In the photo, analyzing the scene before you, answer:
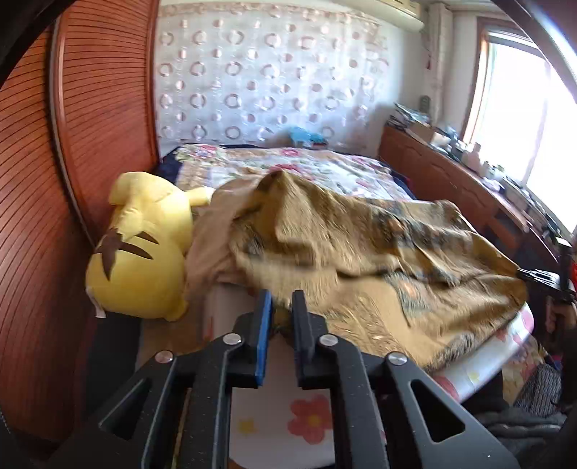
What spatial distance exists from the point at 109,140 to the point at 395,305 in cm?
92.5

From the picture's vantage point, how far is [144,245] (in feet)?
1.28

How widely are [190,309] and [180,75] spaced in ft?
6.18

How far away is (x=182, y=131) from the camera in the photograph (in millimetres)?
1702

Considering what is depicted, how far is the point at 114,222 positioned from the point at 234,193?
0.28 meters

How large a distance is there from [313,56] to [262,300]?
209.3cm

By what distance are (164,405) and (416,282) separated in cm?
34.5

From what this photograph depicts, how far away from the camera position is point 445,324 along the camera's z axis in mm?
236

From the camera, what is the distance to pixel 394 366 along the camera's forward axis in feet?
0.20

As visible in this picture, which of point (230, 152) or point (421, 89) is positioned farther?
point (421, 89)

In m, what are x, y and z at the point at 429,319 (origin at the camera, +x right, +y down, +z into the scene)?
(0.194, 0.113, 0.245)

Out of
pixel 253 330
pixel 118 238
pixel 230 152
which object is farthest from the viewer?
pixel 230 152

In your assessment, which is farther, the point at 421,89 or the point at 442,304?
the point at 421,89

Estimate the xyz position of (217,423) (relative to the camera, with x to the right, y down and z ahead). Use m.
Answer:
(-0.018, 0.049, 0.040)

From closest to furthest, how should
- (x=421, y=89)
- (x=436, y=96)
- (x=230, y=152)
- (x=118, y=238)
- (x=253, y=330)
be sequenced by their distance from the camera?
(x=253, y=330) → (x=118, y=238) → (x=230, y=152) → (x=436, y=96) → (x=421, y=89)

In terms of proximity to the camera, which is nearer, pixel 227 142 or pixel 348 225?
pixel 348 225

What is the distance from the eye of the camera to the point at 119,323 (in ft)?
1.28

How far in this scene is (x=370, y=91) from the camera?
1.71m

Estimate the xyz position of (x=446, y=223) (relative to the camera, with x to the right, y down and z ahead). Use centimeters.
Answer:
(38.3, -3.0, 44.4)

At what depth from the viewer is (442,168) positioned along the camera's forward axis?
1.35 meters

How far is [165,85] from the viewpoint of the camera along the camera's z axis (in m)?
1.38

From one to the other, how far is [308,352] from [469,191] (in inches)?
65.30

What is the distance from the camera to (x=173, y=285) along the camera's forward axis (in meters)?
0.42
